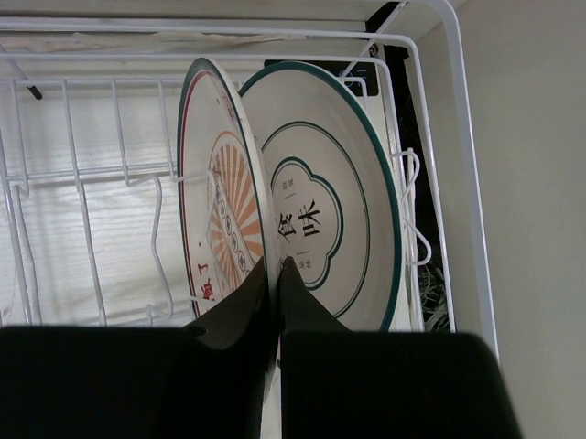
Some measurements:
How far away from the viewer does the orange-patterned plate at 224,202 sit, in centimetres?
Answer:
19.6 cm
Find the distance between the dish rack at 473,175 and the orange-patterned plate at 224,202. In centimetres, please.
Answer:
15.7 cm
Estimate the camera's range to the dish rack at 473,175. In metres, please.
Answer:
0.228 m
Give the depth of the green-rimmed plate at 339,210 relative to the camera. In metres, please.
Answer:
0.181 m
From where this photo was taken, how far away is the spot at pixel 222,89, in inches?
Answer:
6.0 in
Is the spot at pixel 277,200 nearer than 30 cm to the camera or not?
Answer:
yes
